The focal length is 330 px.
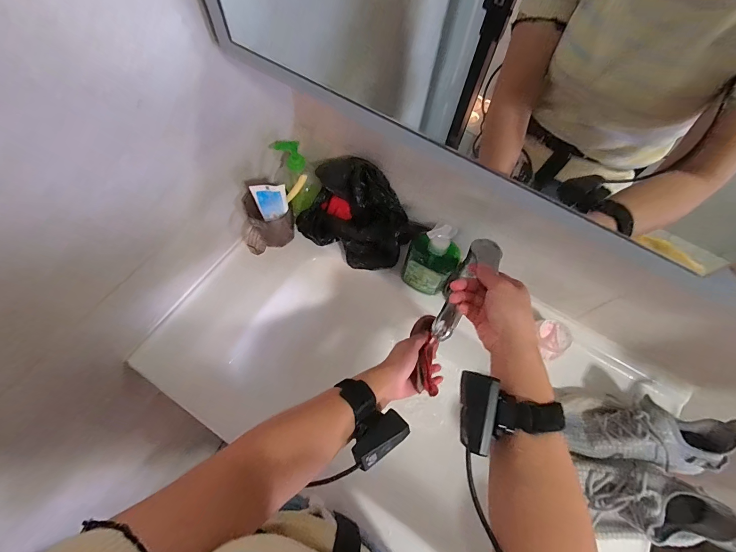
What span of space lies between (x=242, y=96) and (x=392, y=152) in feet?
0.92

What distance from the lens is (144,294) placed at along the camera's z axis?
1.646 feet

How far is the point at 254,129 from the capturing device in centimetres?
50.5

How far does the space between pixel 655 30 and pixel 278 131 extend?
0.54 meters

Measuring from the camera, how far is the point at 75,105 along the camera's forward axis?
1.005ft

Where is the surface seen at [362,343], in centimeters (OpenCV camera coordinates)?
(-1.2, 14.0, 69.1)

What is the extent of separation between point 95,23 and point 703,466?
86.3 centimetres

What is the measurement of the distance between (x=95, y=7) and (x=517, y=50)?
55.1 centimetres

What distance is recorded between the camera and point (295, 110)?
582 mm

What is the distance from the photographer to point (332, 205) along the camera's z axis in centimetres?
61.6

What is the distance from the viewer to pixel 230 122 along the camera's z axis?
462mm

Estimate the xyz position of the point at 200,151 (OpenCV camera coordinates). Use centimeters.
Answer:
(-22.8, -17.0, 44.9)

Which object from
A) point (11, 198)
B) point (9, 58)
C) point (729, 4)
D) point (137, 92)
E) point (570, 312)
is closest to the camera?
point (9, 58)

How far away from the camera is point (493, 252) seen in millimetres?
468

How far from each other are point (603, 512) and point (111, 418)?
29.90 inches

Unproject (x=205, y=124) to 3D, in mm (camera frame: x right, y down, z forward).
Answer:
(-214, -199, 433)

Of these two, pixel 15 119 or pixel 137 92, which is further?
pixel 137 92

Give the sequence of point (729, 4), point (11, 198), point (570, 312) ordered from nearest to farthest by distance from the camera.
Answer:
point (11, 198) → point (729, 4) → point (570, 312)

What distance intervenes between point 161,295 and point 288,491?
37.4cm

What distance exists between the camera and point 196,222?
51.2 cm

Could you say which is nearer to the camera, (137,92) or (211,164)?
(137,92)

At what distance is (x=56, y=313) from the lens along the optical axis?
398 millimetres

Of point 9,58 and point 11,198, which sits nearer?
point 9,58
